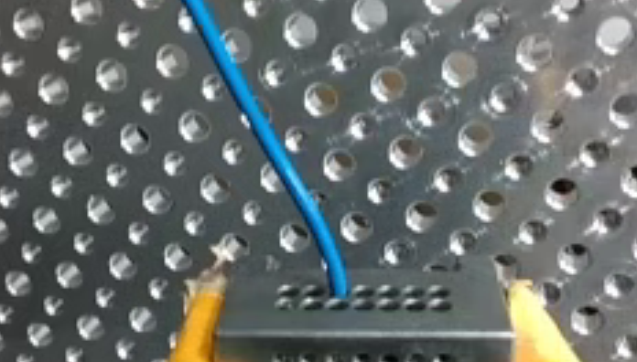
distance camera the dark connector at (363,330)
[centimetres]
roughly 11.3cm
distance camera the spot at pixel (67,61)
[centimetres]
roughly 24.9cm
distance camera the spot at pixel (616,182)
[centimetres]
roughly 22.1cm
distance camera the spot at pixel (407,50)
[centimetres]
roughly 22.3cm
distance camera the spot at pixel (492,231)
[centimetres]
roughly 23.5cm
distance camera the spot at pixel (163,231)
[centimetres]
roughly 26.1cm
